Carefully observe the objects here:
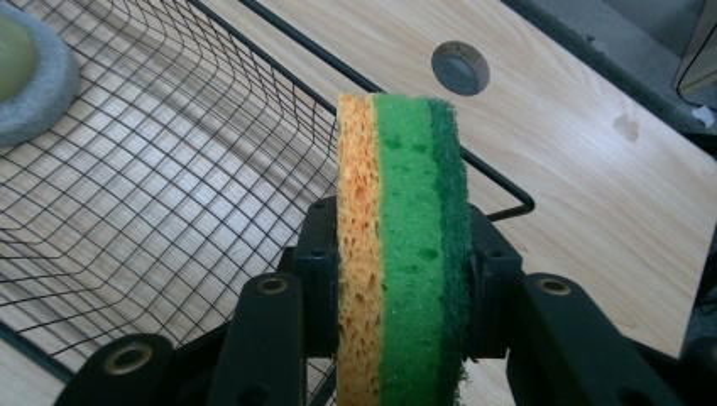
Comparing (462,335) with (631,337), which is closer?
(462,335)

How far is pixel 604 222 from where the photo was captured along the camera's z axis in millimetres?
281

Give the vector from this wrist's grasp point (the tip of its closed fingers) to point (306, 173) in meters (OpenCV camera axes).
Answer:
(-0.042, -0.026, 0.127)

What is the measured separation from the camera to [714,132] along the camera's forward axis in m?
1.133

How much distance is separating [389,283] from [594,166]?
289 mm

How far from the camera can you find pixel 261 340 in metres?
0.057

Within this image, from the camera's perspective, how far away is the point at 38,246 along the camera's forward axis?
7.81 inches

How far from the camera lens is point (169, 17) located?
9.73 inches

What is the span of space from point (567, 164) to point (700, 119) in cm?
129.2

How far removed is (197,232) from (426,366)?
18.1 centimetres

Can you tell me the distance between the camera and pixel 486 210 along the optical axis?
0.263 m

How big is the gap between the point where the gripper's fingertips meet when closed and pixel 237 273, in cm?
13.5

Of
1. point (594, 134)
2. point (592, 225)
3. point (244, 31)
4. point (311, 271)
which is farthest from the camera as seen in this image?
point (594, 134)

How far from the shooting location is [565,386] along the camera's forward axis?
0.052 m

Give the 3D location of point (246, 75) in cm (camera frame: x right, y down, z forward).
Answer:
(-7.5, -8.6, 24.7)

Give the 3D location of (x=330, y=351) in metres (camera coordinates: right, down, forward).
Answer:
(-0.006, 0.031, 0.078)

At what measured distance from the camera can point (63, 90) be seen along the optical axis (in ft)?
0.683

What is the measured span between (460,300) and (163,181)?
0.203 m

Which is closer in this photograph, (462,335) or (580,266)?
(462,335)

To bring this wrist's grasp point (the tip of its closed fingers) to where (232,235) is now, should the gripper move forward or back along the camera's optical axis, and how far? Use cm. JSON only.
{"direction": "forward", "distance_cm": 10.8}

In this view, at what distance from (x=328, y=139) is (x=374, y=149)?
171 millimetres

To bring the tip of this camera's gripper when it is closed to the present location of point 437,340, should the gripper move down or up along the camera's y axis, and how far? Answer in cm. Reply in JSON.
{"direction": "down", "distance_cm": 2.1}

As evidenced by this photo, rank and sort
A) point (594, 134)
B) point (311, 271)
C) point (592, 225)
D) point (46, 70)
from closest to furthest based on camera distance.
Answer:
point (311, 271) → point (46, 70) → point (592, 225) → point (594, 134)

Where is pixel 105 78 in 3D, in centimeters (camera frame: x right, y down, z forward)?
(-15.8, -7.8, 22.9)

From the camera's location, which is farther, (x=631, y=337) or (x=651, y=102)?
(x=651, y=102)

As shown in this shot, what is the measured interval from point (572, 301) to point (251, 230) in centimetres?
18.8

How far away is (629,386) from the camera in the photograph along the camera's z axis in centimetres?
4.8
